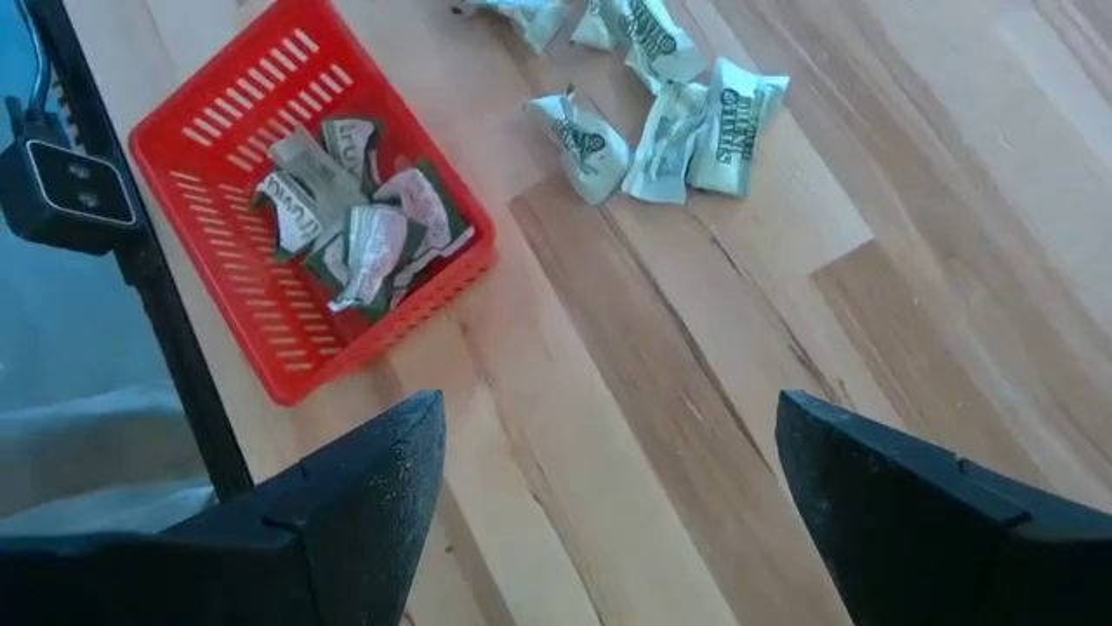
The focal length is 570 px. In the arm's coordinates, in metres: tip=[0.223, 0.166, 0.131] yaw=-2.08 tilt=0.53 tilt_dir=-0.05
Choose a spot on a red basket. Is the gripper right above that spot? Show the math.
Red basket: pixel (296, 75)
Going straight down, the gripper lands at: (673, 392)
Offset right in the image: about -0.174 m
Offset up in the image: about 0.151 m
Image right, in the arm's axes = (cos(yaw), sin(yaw)) = (cos(-2.08), sin(-2.08)) = (-0.487, -0.873)
Image up, in the arm's axes = (-sin(yaw), cos(yaw)) = (0.873, -0.487)
Move = offset right * image right + offset up * image up = -0.174 * (-0.487, -0.873) + 0.151 * (0.873, -0.487) = (0.217, 0.078) m
Target = tip + move = (0.223, 0.166) + (0.217, 0.078) = (0.440, 0.244) m
Length of the move = sqrt(0.217^2 + 0.078^2) = 0.231 m
Lined up (within 0.02 m)? 0.231 >= 0.02, so no
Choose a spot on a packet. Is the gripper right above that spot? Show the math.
Packet: pixel (747, 94)
Going straight down, the gripper lands at: (673, 392)
Offset right in the image: about 0.036 m
Offset up in the image: about 0.131 m
Image right, in the arm's axes = (cos(yaw), sin(yaw)) = (cos(-2.08), sin(-2.08)) = (-0.487, -0.873)
Image up, in the arm's axes = (-sin(yaw), cos(yaw)) = (0.873, -0.487)
Move = offset right * image right + offset up * image up = 0.036 * (-0.487, -0.873) + 0.131 * (0.873, -0.487) = (0.097, -0.095) m
Target = tip + move = (0.223, 0.166) + (0.097, -0.095) = (0.320, 0.071) m
Length of the move = sqrt(0.097^2 + (-0.095)^2) = 0.136 m
Lined up (within 0.02 m)? 0.136 >= 0.02, so no
